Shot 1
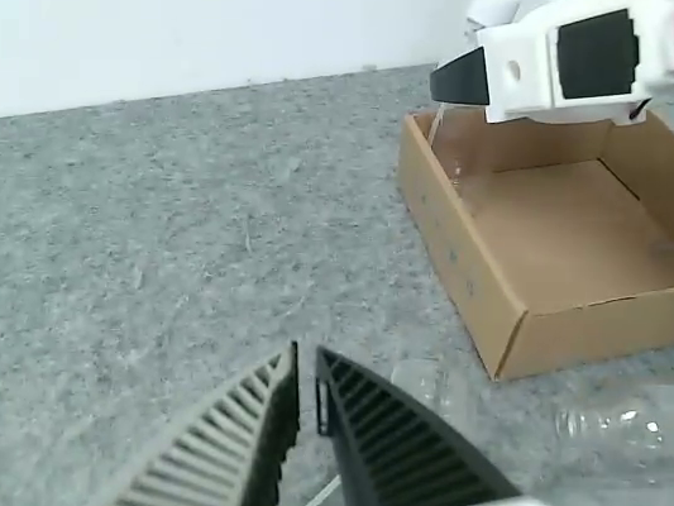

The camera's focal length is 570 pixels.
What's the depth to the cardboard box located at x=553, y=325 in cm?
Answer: 27.8
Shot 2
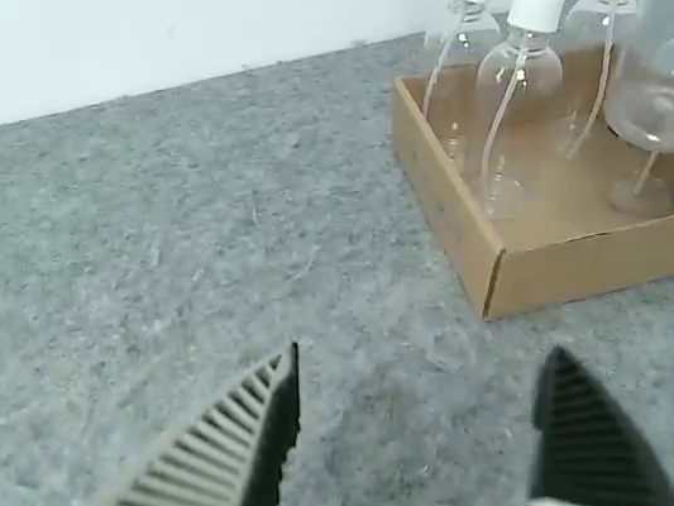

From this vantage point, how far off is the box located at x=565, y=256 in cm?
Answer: 23.9
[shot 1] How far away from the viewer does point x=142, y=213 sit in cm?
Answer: 40.3
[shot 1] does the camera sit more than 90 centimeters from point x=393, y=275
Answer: No
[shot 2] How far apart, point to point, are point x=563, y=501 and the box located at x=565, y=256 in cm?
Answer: 17.3
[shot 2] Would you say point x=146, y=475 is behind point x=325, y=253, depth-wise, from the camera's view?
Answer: No
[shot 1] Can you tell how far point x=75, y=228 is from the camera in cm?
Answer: 39.4
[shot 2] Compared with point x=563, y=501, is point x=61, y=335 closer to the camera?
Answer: No
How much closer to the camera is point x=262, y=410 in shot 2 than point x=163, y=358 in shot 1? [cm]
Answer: 22.1
